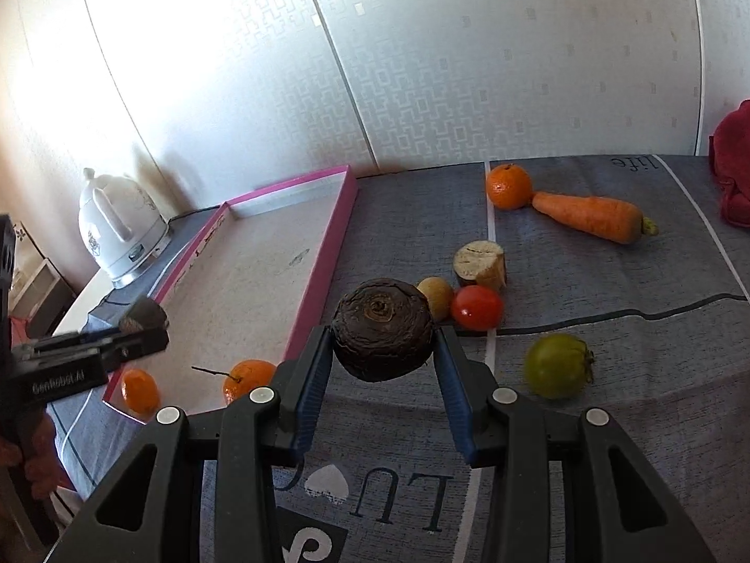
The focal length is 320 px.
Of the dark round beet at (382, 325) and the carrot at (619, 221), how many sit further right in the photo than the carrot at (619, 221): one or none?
none
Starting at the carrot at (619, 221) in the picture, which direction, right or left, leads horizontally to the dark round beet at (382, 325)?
left
